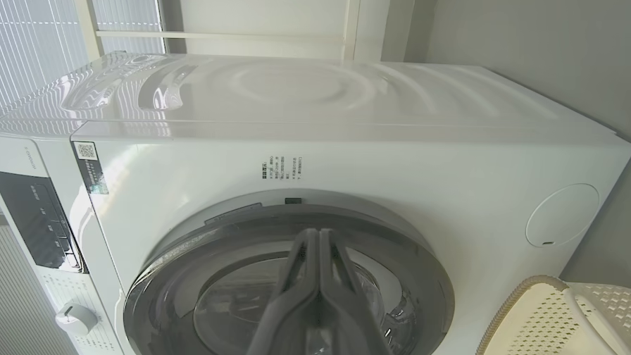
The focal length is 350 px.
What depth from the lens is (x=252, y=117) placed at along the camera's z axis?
15.86 inches

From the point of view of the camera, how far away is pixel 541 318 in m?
0.49

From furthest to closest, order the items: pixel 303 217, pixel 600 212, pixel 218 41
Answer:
pixel 218 41 → pixel 600 212 → pixel 303 217

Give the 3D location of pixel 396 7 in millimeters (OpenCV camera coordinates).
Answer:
(246, -520, 1062)

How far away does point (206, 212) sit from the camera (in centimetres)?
40.4

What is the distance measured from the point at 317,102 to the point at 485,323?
0.45 m

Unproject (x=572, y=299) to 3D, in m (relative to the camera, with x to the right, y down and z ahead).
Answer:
(0.283, 0.135, 0.377)

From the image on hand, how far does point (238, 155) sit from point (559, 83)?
54.8 cm

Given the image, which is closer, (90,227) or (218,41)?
(90,227)

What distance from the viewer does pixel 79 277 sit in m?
0.45

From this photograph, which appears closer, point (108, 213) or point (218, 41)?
point (108, 213)

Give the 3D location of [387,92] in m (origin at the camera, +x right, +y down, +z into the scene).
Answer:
(0.106, -0.126, 0.517)

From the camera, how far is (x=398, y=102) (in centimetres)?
48.0

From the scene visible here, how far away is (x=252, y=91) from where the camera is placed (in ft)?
1.59

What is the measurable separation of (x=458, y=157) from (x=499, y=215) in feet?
0.38

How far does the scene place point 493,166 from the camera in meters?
0.40

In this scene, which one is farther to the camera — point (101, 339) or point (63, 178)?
point (101, 339)

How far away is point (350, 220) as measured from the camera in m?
0.37

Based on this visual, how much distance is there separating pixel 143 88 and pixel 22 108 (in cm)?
14.2

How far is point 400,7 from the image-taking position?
106.3 cm

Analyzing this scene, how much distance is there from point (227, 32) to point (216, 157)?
805mm

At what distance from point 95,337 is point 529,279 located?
2.085 feet

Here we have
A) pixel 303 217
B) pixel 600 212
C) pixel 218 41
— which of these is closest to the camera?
pixel 303 217
